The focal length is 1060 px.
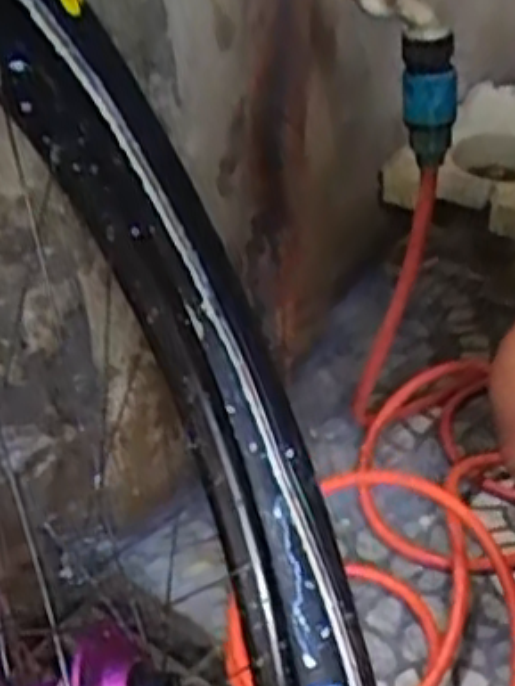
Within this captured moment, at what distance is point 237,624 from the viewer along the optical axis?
684 millimetres

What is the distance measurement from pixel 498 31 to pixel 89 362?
0.703 meters

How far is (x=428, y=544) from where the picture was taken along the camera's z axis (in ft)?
2.768

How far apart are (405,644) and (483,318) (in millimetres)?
404

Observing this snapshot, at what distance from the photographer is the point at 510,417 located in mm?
557

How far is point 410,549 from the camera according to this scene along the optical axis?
823mm

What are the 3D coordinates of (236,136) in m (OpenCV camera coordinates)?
(-0.014, -0.140, 0.746)

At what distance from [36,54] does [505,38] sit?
80.2 cm

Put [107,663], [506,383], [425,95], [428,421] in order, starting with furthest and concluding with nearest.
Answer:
[428,421], [425,95], [506,383], [107,663]

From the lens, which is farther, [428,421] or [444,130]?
[428,421]

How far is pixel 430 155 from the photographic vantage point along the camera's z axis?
67.6cm

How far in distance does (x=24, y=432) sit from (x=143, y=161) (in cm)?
19.4

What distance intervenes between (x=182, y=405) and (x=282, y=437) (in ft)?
0.237

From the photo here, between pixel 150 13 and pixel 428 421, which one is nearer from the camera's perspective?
pixel 150 13

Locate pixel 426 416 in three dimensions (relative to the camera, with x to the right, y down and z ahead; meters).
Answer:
(0.152, 0.066, 0.943)

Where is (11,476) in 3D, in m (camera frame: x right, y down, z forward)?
(-0.157, 0.086, 0.685)

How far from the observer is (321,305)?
1.051 meters

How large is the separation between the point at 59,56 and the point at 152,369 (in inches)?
11.66

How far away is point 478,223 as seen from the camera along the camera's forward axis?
1122mm

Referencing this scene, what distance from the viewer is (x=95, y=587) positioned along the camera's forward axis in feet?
2.659

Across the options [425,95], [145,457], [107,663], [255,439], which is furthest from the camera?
[145,457]

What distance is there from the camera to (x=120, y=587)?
2.662 ft

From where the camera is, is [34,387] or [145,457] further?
[145,457]
